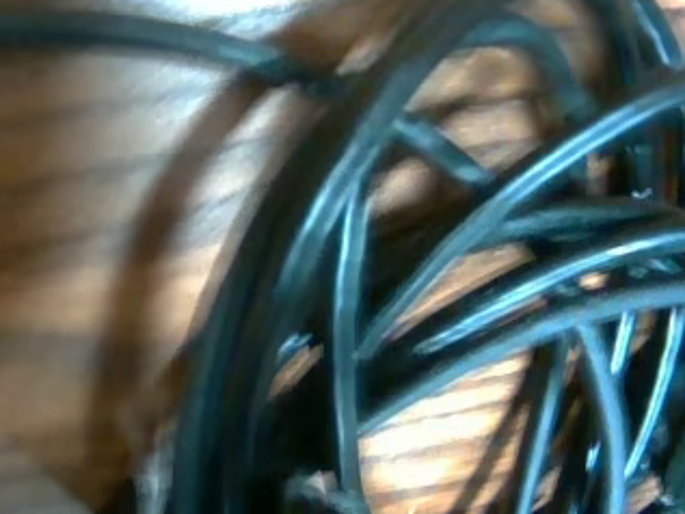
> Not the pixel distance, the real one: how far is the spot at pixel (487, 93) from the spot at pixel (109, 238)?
Roughly 5.1 centimeters.
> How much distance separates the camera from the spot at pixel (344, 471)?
Roughly 8.9 centimeters.
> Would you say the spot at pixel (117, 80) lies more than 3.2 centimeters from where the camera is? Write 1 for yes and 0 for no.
1
